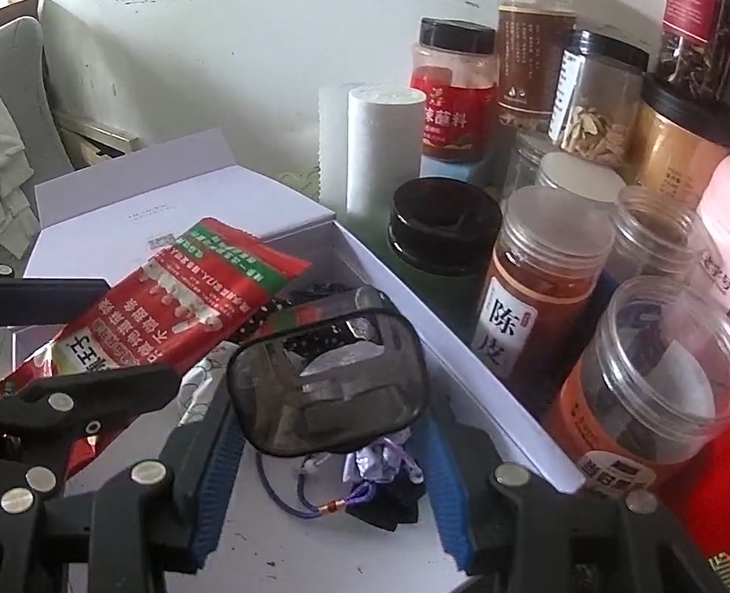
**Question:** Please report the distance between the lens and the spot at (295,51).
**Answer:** 46.6 centimeters

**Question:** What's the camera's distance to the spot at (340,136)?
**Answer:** 33.9 centimeters

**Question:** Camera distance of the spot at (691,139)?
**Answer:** 20.9 centimeters

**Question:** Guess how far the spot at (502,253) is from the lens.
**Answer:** 21.9 centimeters

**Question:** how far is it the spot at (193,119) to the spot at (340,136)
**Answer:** 40.8 centimeters

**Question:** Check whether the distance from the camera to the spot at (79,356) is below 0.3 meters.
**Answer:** yep

